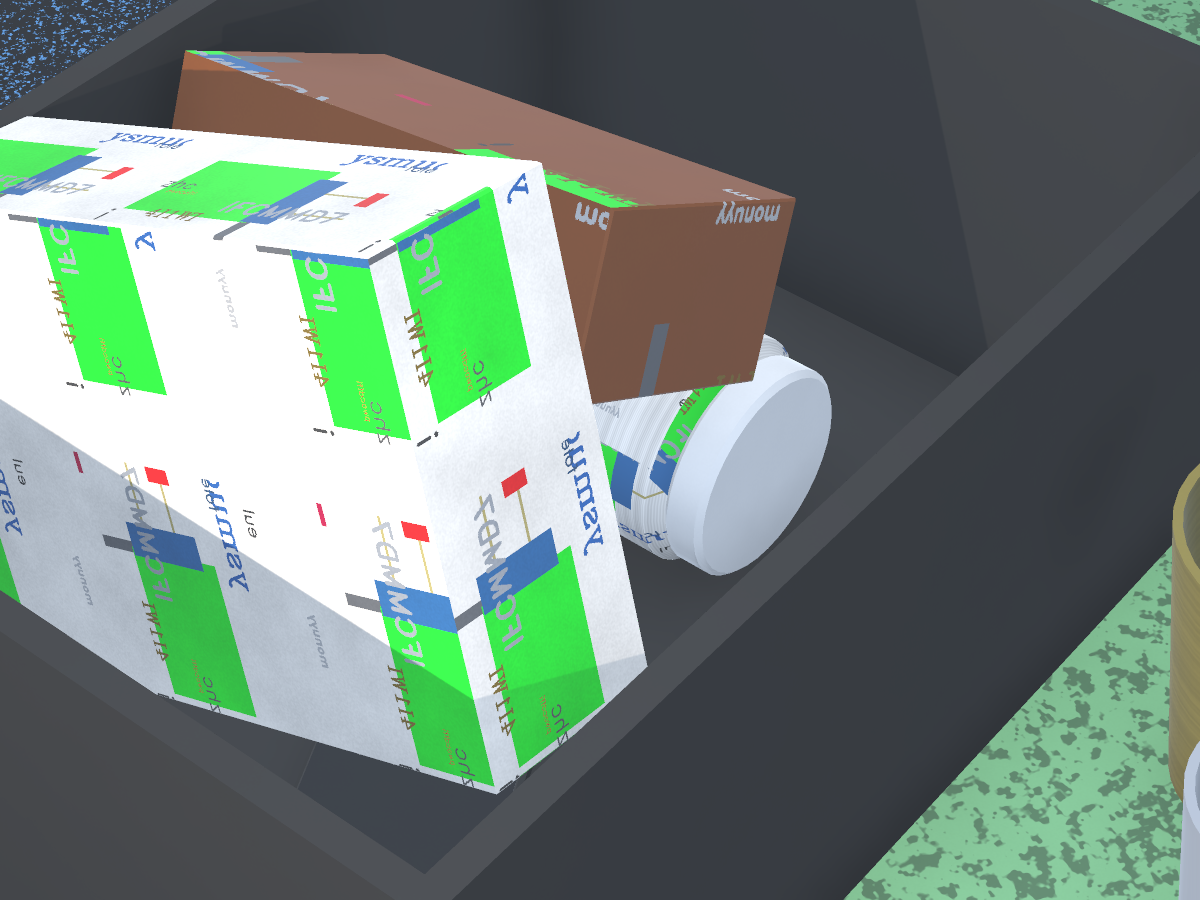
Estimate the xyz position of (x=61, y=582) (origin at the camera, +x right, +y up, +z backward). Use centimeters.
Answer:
(-15.7, -3.9, -80.5)

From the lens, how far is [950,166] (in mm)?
937

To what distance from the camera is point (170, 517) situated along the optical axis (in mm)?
753

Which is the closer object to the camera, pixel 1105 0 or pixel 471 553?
pixel 471 553

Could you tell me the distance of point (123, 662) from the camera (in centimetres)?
80.2

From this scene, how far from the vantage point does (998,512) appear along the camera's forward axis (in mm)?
784

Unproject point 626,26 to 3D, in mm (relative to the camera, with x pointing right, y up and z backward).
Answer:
(10, 154, -1004)

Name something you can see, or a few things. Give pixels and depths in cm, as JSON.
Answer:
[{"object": "box", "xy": [309, 439], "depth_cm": 69.6}]

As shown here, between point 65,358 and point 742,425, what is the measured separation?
0.729 feet

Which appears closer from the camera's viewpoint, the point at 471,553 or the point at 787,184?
the point at 471,553

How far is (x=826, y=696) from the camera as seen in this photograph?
0.741 m

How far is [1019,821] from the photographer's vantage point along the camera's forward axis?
0.847m

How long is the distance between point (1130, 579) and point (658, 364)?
8.05 inches

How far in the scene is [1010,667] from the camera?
2.802 feet

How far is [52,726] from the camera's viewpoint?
685mm

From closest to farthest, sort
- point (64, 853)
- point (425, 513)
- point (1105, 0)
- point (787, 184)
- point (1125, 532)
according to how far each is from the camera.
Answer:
1. point (425, 513)
2. point (64, 853)
3. point (1125, 532)
4. point (787, 184)
5. point (1105, 0)

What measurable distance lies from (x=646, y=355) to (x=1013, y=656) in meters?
0.156

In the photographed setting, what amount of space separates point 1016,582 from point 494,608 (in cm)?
19.5
